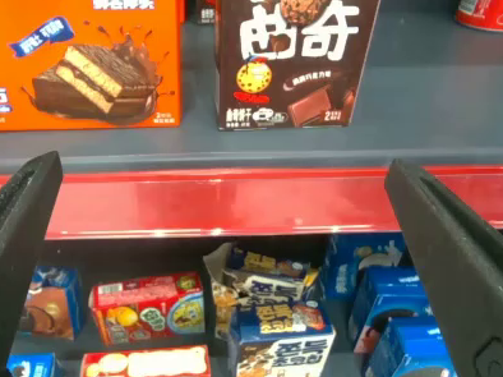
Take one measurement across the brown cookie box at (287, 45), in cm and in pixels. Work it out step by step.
Real span: about 9.4 cm
Opposite edges: (216, 45), (369, 45)
Span in the image = 369 - 216 = 153 px
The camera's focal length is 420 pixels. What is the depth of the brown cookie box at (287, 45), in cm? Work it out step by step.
Distance = focal length * real span / span in the image = 420 * 9.4 / 153 = 25.8 cm
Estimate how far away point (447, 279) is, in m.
0.097
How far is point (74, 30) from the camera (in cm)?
24.6
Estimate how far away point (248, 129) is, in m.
0.289
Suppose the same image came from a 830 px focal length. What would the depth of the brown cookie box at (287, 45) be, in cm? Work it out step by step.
Distance = focal length * real span / span in the image = 830 * 9.4 / 153 = 51.0 cm
